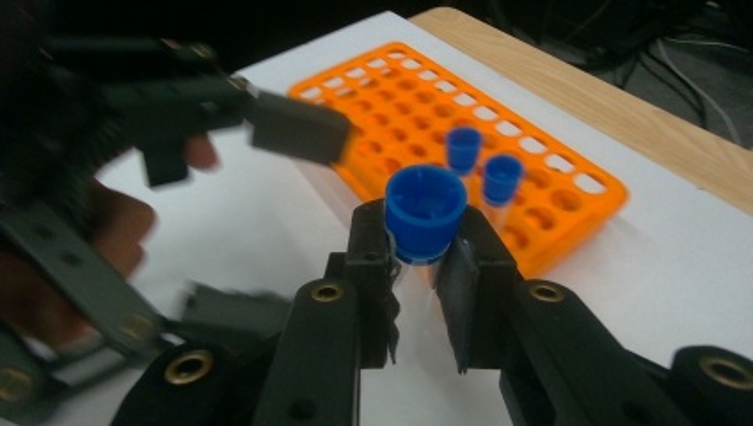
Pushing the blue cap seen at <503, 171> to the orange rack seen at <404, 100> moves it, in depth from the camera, farther
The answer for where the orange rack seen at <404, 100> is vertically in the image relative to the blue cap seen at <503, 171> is up.
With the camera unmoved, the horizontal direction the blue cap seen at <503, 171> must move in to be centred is left.
